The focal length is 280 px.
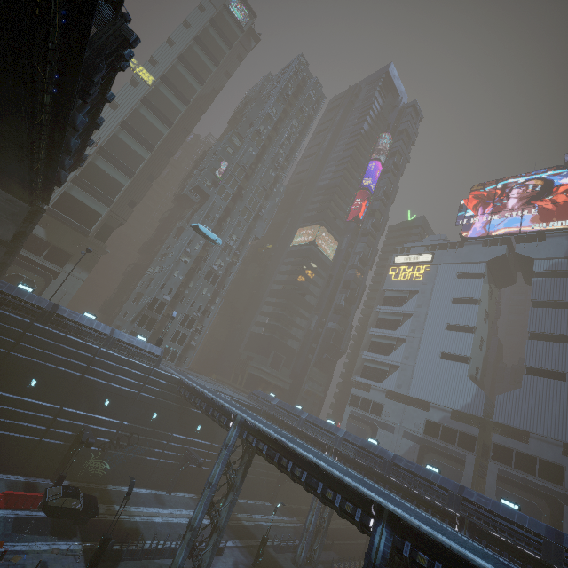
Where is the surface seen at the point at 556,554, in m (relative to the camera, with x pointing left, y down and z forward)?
(-18.33, 18.21, 19.14)

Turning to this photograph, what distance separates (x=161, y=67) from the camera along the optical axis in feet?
169

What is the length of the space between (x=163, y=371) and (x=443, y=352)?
164 ft

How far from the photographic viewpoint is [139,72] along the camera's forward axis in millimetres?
49188

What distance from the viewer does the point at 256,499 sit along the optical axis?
42.0 m

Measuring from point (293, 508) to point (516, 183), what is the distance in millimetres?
78610

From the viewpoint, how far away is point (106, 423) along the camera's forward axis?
2914 centimetres

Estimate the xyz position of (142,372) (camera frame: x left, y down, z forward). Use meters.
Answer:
(15.67, 9.78, 31.44)

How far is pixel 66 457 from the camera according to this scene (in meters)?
26.7

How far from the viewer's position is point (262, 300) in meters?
72.8

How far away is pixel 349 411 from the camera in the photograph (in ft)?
199

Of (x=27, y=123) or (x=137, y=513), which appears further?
(x=137, y=513)

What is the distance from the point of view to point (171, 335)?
47406mm

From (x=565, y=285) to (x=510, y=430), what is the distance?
25.8 m

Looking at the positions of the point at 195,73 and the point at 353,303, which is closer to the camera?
the point at 195,73

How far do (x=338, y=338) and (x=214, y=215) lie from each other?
40.6m

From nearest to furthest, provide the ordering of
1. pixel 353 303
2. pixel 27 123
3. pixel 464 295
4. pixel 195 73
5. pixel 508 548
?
pixel 27 123
pixel 508 548
pixel 195 73
pixel 464 295
pixel 353 303

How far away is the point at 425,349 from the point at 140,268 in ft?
200

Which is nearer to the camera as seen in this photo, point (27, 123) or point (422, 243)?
point (27, 123)

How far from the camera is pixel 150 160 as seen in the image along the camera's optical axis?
5041 centimetres

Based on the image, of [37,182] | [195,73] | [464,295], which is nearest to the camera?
[37,182]

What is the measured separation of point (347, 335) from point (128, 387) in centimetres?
5181

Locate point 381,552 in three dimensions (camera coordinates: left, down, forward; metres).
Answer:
(-4.71, 13.01, 13.76)
